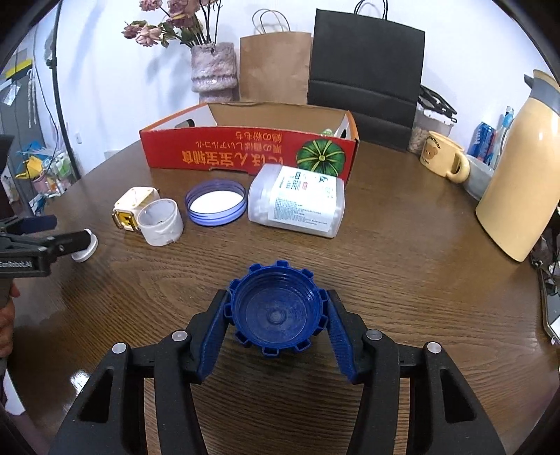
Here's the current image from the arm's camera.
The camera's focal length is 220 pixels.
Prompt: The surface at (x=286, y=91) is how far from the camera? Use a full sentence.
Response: The surface at (x=286, y=91) sits 453 mm from the camera.

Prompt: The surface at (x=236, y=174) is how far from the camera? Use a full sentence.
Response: The surface at (x=236, y=174) sits 285 mm from the camera.

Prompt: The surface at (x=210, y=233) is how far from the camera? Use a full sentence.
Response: The surface at (x=210, y=233) sits 201 mm from the camera.

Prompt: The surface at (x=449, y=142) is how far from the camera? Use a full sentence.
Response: The surface at (x=449, y=142) sits 341 mm from the camera.

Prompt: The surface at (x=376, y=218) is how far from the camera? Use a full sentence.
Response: The surface at (x=376, y=218) sits 227 mm from the camera.

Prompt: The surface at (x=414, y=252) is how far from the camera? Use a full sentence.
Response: The surface at (x=414, y=252) sits 190 mm from the camera.

